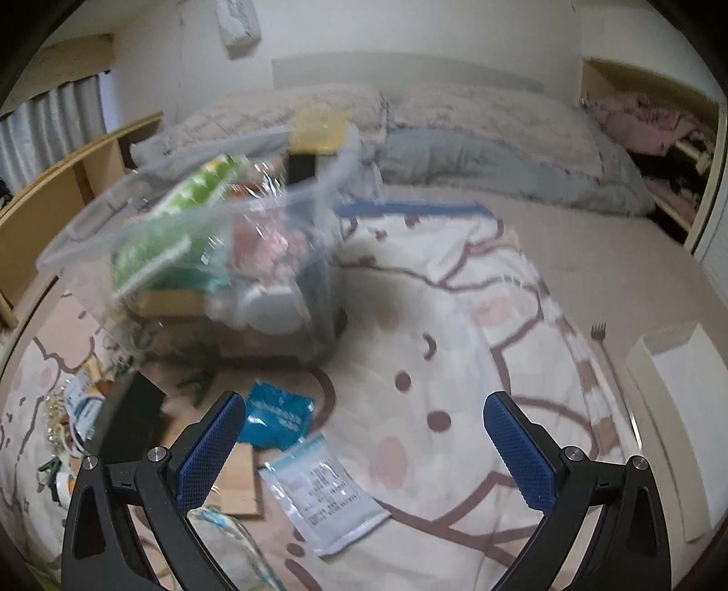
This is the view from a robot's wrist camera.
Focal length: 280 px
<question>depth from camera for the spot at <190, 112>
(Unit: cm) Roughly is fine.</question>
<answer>It's roughly 75 cm from the lens.</answer>
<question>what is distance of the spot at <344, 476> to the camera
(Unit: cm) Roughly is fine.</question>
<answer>That's 19 cm.</answer>
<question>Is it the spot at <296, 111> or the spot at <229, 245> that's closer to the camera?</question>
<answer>It's the spot at <229, 245>.</answer>
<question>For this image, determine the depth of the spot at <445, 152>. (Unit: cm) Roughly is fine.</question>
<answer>Its depth is about 56 cm.</answer>
